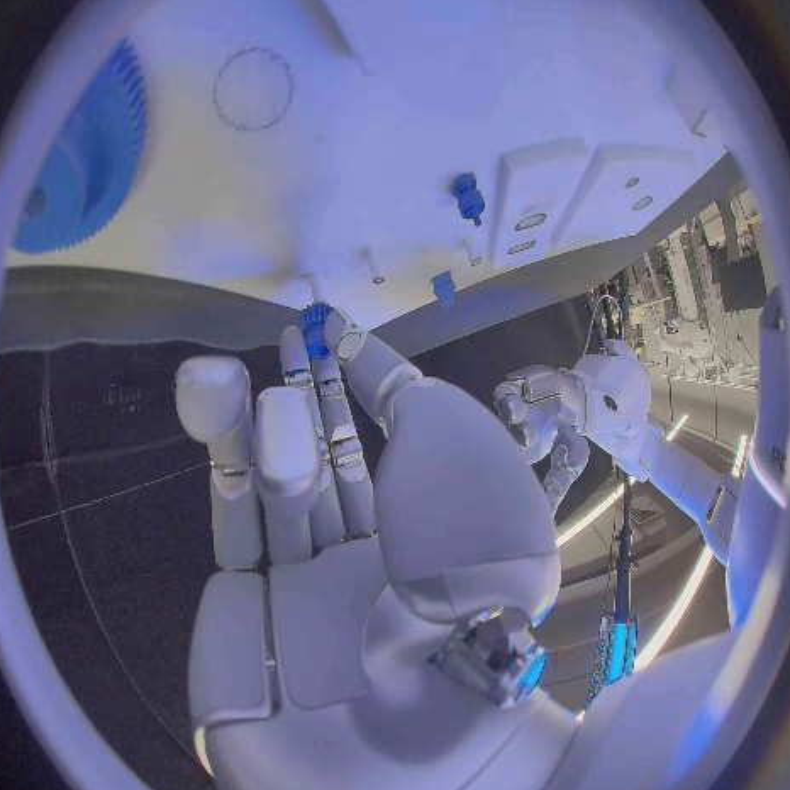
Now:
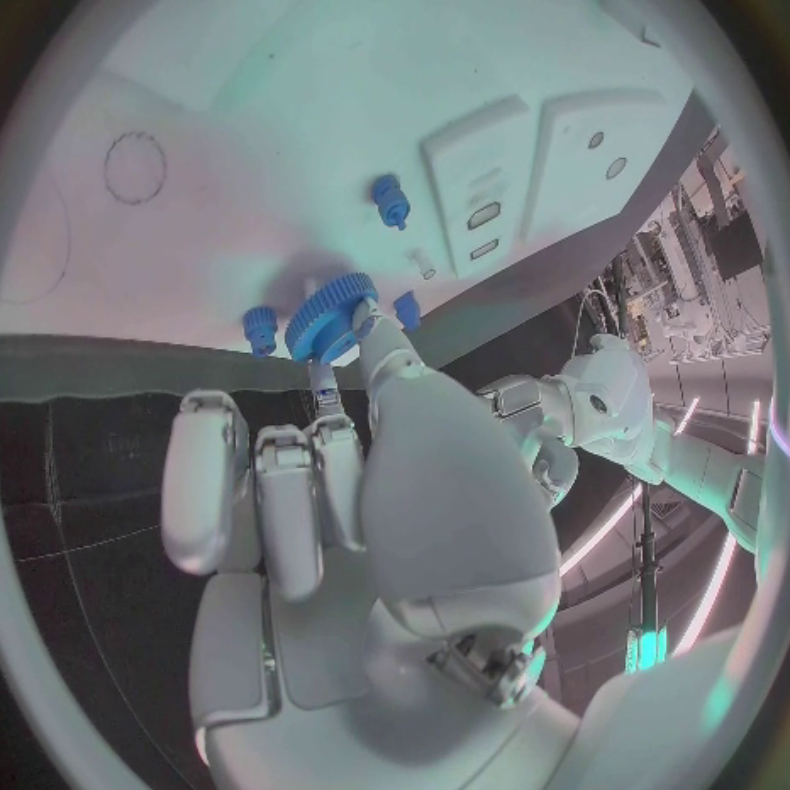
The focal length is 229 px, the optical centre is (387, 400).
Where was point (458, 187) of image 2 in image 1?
[520, 198]
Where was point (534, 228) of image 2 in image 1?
[566, 236]
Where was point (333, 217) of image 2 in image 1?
[414, 198]
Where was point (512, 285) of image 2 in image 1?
[532, 278]
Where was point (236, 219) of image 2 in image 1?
[334, 179]
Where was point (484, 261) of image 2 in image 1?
[517, 256]
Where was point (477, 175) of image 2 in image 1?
[536, 192]
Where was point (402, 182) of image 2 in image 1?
[478, 183]
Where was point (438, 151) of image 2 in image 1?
[516, 168]
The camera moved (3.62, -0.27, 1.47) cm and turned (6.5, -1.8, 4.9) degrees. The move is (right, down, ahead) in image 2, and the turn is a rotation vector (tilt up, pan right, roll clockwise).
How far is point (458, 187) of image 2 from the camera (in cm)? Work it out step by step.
Same point in image 1: (520, 198)
Lens distortion: too large to triangulate
Depth by eye ≈ 9.2 cm
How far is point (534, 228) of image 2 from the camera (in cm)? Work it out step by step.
Same point in image 1: (566, 236)
Lens distortion: too large to triangulate
Depth by eye ≈ 14.1 cm
